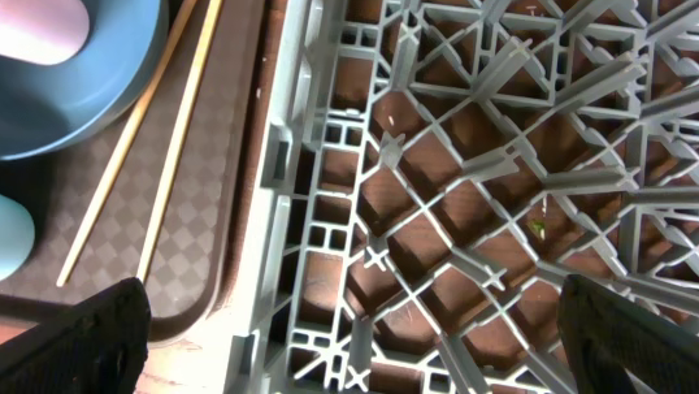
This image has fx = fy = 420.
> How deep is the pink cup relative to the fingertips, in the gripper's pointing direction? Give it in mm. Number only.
171
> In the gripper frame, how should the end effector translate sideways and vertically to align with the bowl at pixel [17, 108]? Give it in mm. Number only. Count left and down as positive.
[239, 22]
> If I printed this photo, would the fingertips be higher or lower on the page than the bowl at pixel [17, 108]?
lower
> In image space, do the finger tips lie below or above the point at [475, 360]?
above
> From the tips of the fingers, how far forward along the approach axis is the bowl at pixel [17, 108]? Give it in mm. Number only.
217
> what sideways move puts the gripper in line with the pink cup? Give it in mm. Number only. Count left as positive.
187
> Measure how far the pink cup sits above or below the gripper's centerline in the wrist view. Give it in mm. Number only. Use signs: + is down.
-49
